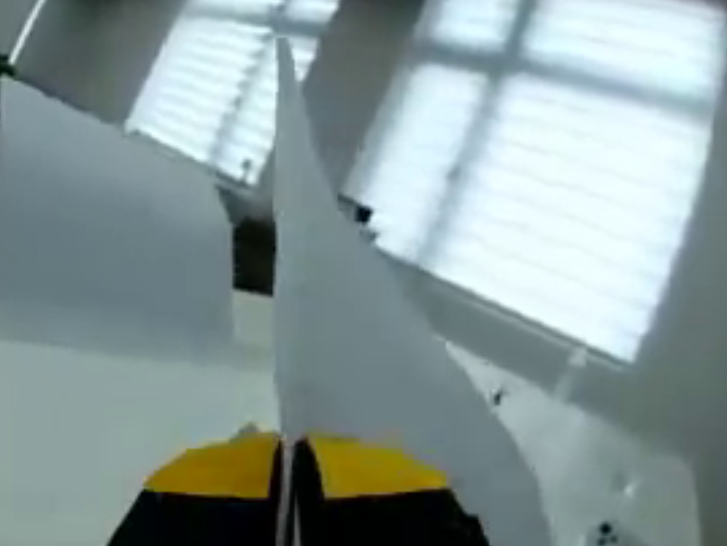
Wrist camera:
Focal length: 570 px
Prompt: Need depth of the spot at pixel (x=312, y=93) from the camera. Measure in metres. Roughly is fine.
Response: 3.32 metres

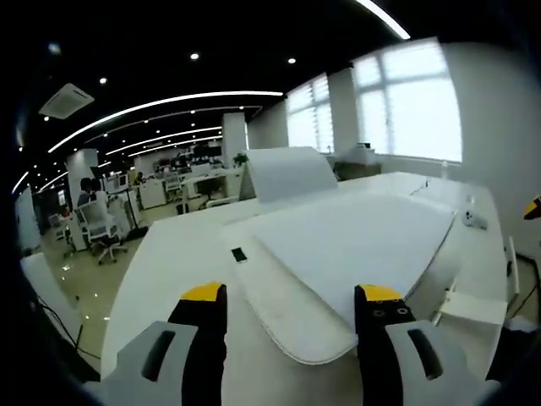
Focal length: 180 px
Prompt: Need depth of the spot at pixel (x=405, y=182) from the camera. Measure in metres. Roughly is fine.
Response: 1.17 metres

